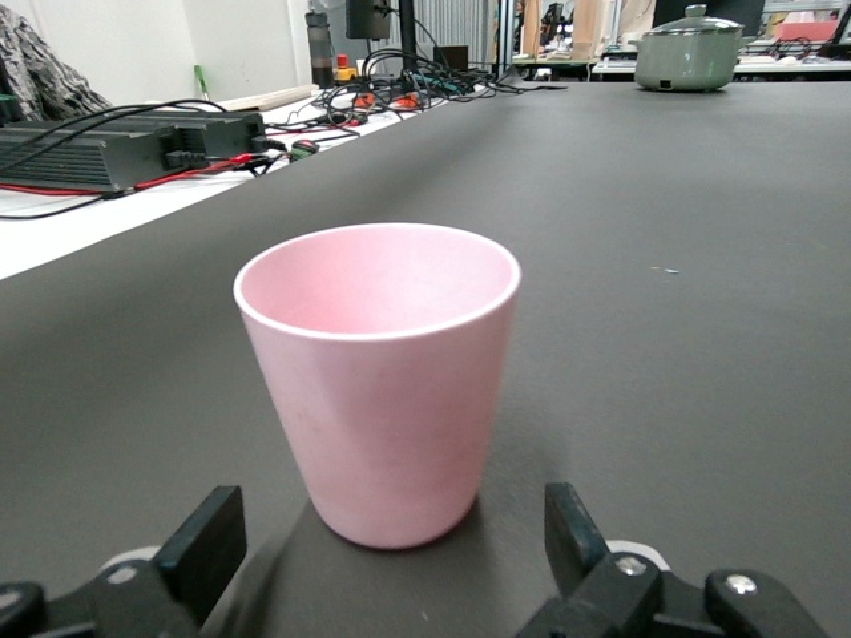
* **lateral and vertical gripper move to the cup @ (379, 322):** 7 mm left, 62 mm up.
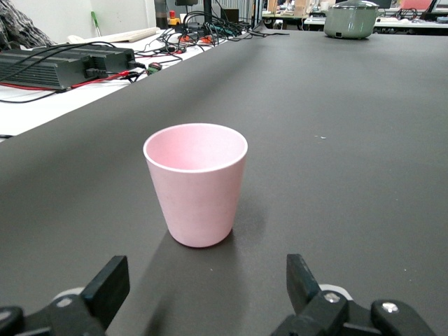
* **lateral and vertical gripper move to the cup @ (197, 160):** 15 mm left, 65 mm up.
